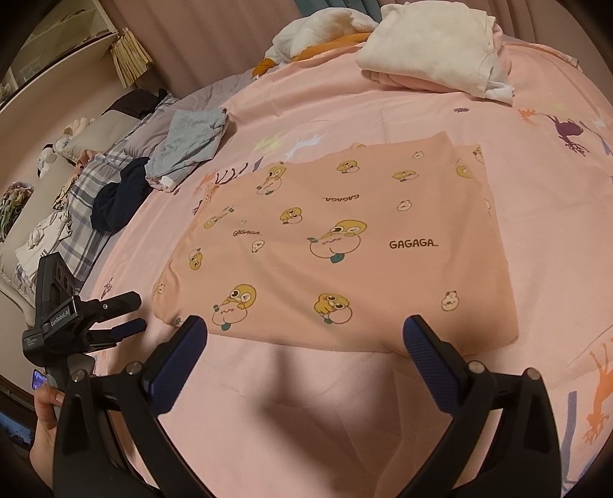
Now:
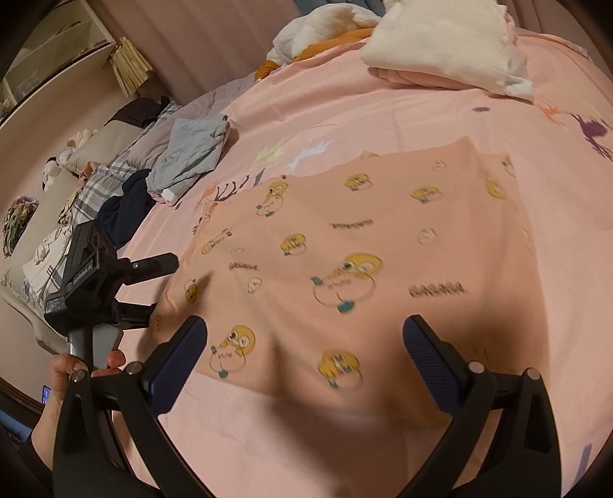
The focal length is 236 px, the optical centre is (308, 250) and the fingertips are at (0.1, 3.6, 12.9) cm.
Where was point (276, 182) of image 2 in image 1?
[275, 167]
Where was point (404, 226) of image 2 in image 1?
[385, 198]
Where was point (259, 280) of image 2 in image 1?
[262, 241]
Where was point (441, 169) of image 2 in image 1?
[420, 157]
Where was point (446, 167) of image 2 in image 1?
[423, 155]
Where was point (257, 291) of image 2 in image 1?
[260, 250]
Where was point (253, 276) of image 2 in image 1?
[256, 239]
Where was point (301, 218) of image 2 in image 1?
[298, 195]
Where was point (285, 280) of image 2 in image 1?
[284, 241]
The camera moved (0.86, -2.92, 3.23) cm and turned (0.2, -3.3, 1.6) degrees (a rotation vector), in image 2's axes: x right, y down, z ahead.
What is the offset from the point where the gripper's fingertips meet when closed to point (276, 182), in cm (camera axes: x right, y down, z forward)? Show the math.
In image 1: (275, 167)
Lens distortion: too large to triangulate
Depth by eye ≈ 27.0 cm
Right of the camera ≈ -3.8 cm
Down from the camera ≈ -8.0 cm
Offset = (right, down, depth) − fingertips = (-3.8, -8.0, 27.0) − (0.1, 3.6, 12.9) = (-3.9, -11.6, 14.1) cm
Between the fingers? no
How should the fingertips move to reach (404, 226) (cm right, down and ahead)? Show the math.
In image 1: (385, 198)
Lens distortion: small
With the camera's turn undone = (385, 198) rotated by (-0.2, 3.3, -1.6) degrees = (399, 195)
Disparity in y = 195 − 226 = -31 px
Pixels from centre = 195 − 250 = -55 px
Depth = (focal length × move down − pixels from centre × move ahead) ÷ disparity = (236 × (-2.92) − (-55) × 3.23) ÷ (-31) = (-689.12 − (-177.65)) ÷ (-31) = -511.47 ÷ (-31) = 16.5 cm
Right of the camera ≈ 7.2 cm
Down from the camera ≈ -1.8 cm
Offset = (right, down, depth) − fingertips = (7.2, -1.8, 16.5) − (0.1, 3.6, 12.9) = (7.1, -5.4, 3.6) cm
Between the fingers? no
